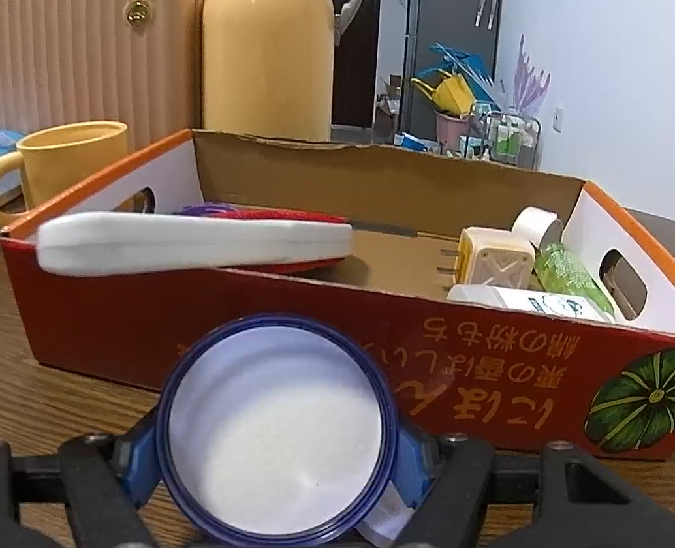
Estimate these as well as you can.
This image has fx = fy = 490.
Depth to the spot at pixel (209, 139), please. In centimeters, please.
About 37.3 cm.

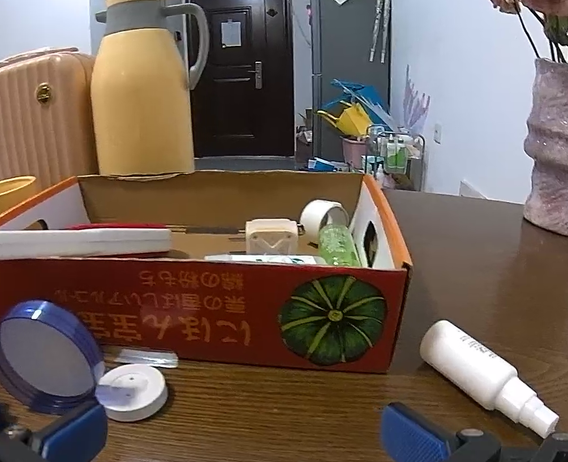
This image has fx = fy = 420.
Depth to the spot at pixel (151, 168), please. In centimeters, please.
About 54.6 cm.

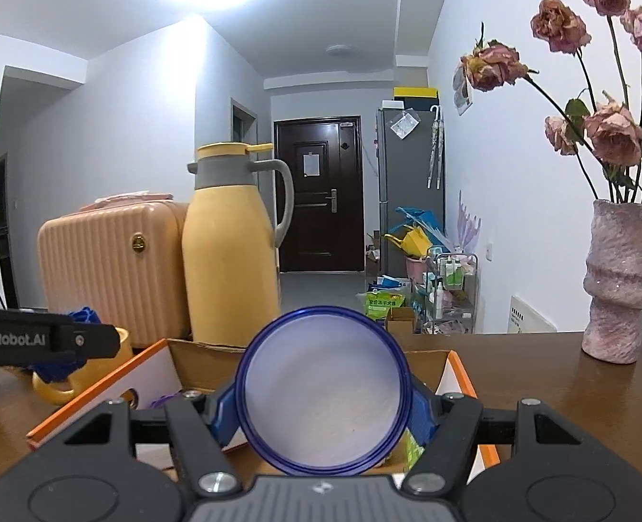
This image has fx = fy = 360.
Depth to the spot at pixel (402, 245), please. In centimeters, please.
About 270.3 cm.

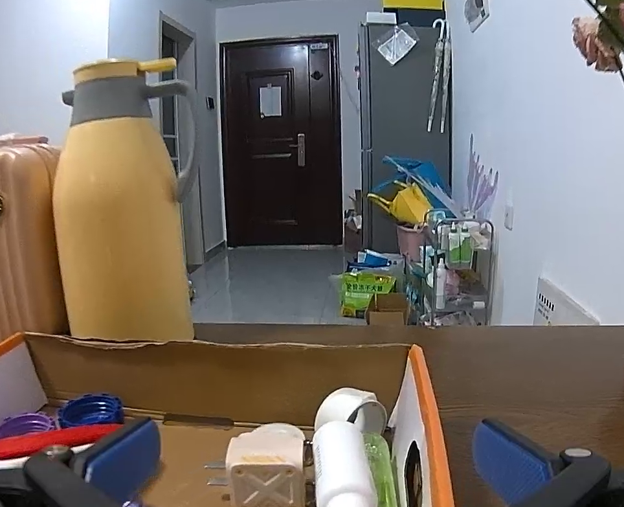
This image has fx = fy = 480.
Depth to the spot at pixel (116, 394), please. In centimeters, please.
About 35.9 cm.

